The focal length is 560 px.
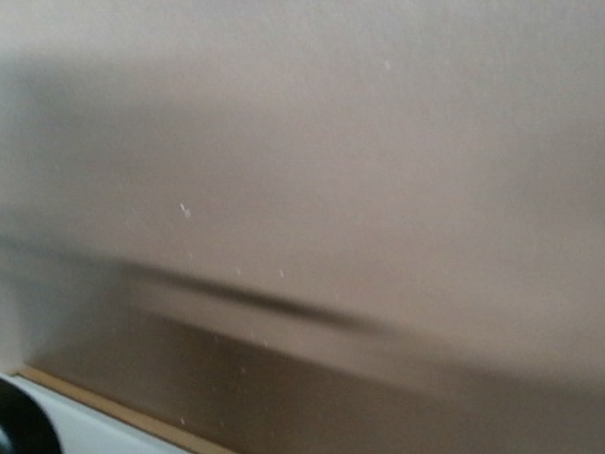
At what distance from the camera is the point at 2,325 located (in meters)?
0.40

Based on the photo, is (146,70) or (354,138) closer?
(354,138)

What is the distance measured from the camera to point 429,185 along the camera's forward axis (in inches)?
8.71

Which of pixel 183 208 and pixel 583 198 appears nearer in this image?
pixel 583 198

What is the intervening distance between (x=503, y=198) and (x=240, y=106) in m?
0.12

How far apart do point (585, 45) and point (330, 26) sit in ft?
0.29

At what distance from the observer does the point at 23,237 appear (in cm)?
35.8

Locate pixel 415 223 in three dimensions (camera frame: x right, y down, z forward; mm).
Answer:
(44, -1, 228)

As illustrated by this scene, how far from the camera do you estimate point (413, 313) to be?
0.24 metres

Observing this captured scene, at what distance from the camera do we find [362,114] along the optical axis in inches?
8.91

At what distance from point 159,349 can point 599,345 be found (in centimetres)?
22.6

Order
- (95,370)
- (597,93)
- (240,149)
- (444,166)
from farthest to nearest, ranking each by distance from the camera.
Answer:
(95,370) → (240,149) → (444,166) → (597,93)

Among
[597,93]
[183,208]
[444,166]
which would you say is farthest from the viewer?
[183,208]

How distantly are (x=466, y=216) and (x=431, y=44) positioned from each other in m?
0.06

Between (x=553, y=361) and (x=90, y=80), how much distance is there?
253mm

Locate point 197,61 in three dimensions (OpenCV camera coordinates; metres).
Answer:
(-0.048, -0.074, 0.257)

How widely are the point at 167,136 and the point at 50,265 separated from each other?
0.466 ft

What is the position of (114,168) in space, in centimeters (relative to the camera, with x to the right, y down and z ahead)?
(-10.2, -3.2, 30.0)

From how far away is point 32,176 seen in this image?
336 millimetres

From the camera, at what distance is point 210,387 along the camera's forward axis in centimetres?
31.1

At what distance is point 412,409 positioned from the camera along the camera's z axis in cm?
25.2

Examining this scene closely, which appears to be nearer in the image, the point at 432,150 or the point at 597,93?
the point at 597,93

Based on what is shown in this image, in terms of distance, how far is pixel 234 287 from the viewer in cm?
28.2
